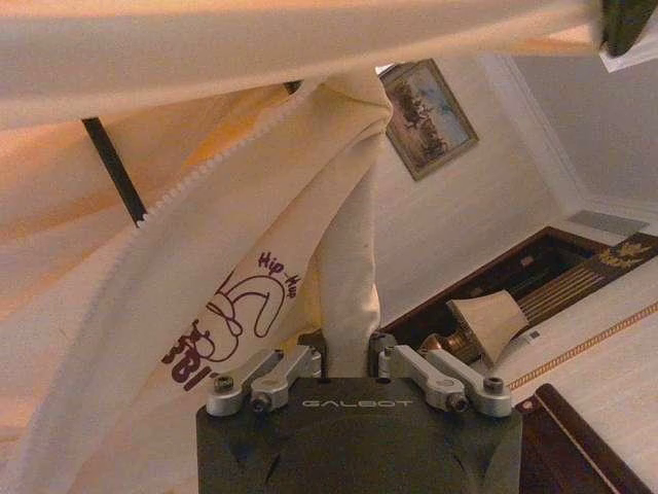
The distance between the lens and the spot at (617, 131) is 2.58 meters.
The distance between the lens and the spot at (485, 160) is 3.41 meters.
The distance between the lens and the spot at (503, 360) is 2.35 meters.
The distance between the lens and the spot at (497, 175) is 3.44 meters.
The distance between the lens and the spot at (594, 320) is 2.18 meters.
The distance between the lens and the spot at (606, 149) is 2.81 meters.
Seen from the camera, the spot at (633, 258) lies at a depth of 2.38 meters.
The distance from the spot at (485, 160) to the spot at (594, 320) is 1.69 meters.
